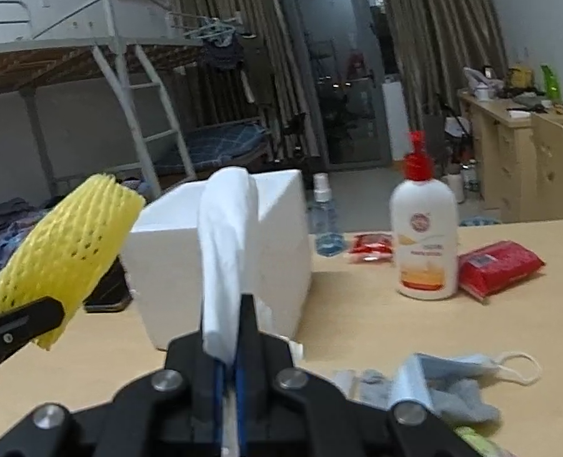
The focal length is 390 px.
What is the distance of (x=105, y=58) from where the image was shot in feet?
6.221

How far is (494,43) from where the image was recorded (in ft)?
9.135

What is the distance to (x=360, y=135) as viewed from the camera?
3.778m

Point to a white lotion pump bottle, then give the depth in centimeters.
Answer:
(423,243), 39.2 centimeters

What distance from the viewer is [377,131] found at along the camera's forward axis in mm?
3710

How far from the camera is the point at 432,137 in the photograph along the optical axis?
294.6 cm

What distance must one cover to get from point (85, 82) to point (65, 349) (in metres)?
2.955

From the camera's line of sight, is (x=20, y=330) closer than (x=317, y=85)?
Yes

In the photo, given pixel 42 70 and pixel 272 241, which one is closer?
pixel 272 241

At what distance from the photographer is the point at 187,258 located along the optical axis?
1.123 ft

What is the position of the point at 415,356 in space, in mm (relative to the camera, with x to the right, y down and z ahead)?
(104, 98, 271)

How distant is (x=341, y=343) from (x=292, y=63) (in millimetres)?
3592

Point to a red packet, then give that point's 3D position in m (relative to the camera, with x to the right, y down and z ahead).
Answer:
(501, 268), at (0.261, 0.049, 0.398)

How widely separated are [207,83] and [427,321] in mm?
3988

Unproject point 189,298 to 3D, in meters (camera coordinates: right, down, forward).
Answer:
(-0.089, 0.069, 0.362)

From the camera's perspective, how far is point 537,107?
152.4 centimetres

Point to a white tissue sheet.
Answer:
(226, 230)

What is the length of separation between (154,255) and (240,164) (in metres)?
2.996

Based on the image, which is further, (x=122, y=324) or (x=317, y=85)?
(x=317, y=85)

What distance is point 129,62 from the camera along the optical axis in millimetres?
2336
